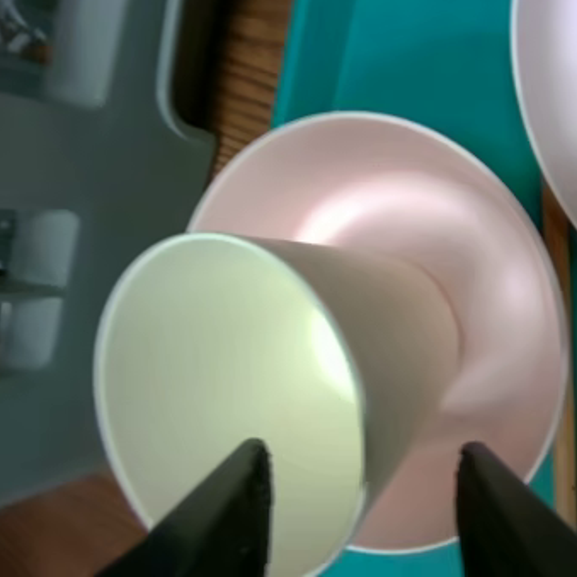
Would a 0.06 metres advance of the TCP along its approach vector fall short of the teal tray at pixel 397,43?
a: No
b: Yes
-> b: Yes
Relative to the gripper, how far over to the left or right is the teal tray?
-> 0.011 metres to the right
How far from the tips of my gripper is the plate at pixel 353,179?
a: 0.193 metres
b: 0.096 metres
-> b: 0.096 metres
